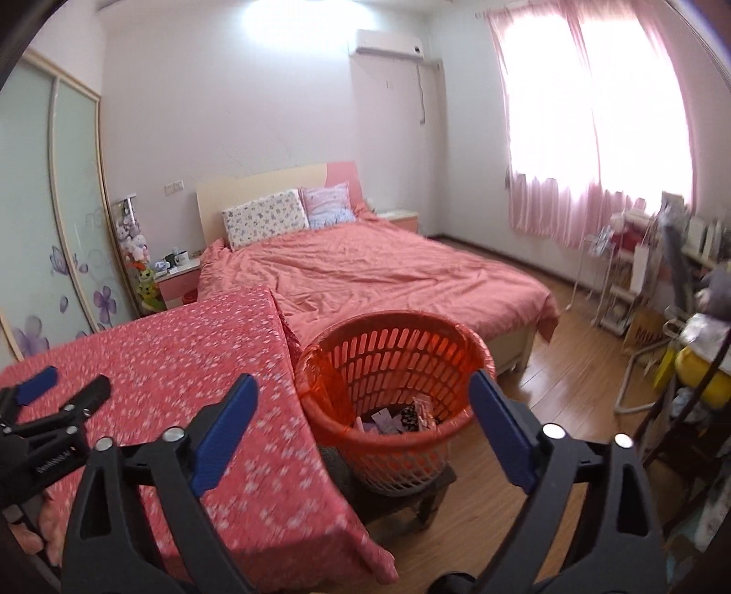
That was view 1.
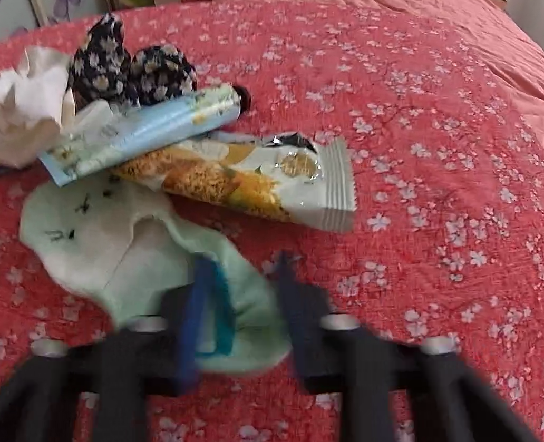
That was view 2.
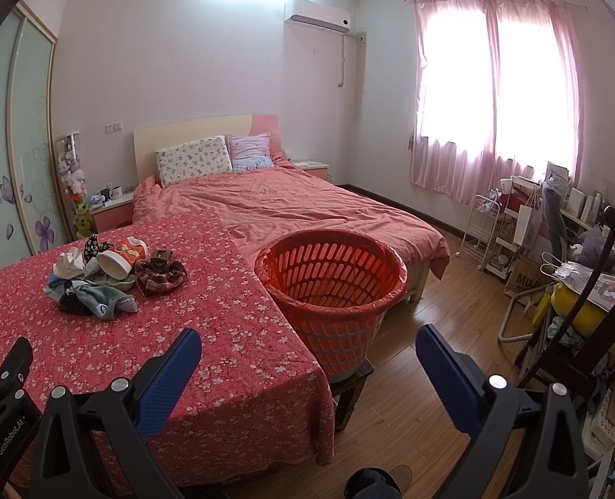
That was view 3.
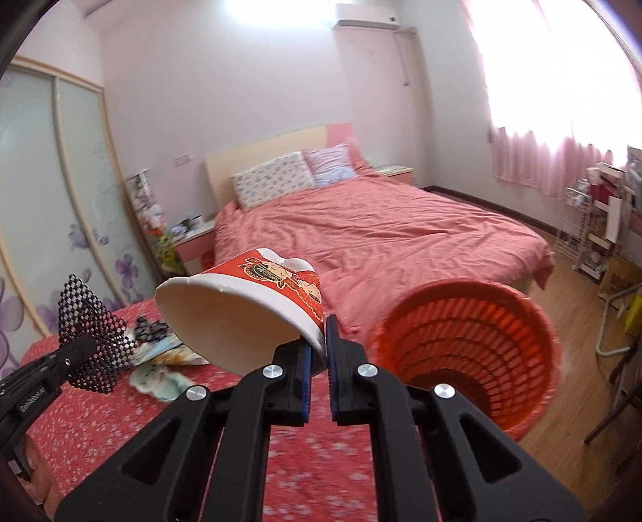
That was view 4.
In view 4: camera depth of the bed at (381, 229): 1.14 m.
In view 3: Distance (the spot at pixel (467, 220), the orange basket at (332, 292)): 2.09 m.
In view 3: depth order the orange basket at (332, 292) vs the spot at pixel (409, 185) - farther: The spot at pixel (409, 185).
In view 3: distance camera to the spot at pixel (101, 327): 0.26 m.
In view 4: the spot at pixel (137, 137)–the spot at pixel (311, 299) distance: 2.50 m.
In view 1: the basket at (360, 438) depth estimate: 0.27 m.
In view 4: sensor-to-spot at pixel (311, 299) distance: 0.12 m.
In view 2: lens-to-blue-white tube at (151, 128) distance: 0.14 m.
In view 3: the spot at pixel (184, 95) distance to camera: 1.86 m.
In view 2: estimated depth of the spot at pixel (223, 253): 0.12 m.
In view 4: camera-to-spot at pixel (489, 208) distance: 2.10 m.
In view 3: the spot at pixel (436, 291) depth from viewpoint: 1.48 m.
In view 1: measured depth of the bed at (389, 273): 1.26 m.
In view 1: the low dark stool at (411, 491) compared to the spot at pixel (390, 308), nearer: The low dark stool at (411, 491).
